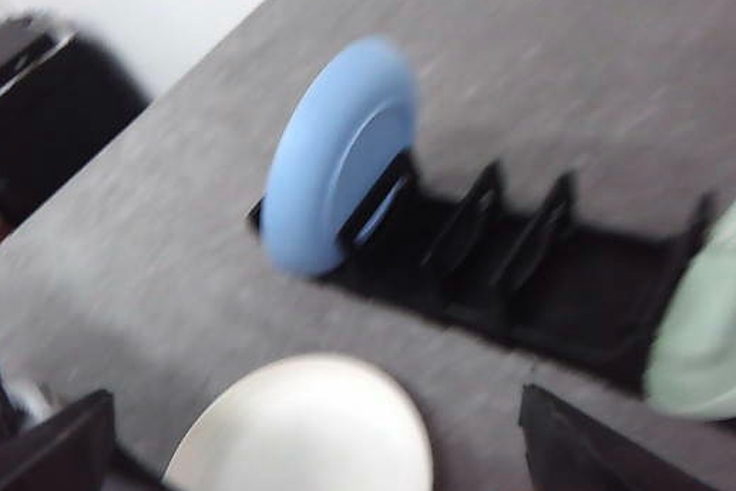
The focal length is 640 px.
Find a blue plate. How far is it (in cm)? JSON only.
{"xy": [352, 121], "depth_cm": 44.0}
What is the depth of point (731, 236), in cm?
40.2
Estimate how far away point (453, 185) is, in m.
0.59
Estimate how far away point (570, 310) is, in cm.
44.9
